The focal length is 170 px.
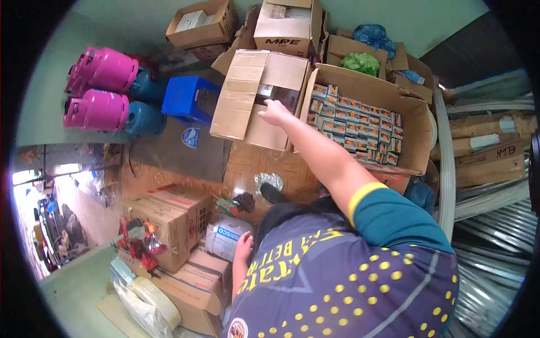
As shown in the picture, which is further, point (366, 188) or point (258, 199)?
point (258, 199)

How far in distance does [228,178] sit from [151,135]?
987 millimetres

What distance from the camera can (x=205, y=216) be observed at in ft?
4.474

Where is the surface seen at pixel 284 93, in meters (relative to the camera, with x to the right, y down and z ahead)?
(0.023, -0.409, 0.815)

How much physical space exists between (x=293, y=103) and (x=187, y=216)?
997 mm

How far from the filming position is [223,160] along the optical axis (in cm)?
145.5

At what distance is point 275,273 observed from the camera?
0.887 feet

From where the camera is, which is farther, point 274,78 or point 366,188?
point 274,78

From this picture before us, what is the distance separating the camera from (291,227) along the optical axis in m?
0.404

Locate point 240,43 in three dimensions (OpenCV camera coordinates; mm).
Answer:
(-267, -883, 913)

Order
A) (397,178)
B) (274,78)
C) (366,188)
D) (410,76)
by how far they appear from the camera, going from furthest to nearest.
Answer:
1. (410,76)
2. (397,178)
3. (274,78)
4. (366,188)

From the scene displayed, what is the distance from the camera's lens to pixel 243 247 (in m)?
0.637

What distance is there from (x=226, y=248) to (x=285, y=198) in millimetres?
639

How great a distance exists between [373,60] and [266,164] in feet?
3.880

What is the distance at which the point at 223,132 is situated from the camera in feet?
2.166

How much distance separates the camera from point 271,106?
1.721ft

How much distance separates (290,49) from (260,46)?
0.556ft

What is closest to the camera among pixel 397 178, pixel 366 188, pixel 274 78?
pixel 366 188

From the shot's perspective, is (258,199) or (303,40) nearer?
(303,40)

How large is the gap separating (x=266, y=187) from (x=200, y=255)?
80.5cm

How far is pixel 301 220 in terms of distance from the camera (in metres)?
0.430

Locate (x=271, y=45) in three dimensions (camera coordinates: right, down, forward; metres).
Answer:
(-0.045, -0.703, 0.764)

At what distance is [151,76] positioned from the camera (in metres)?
1.019
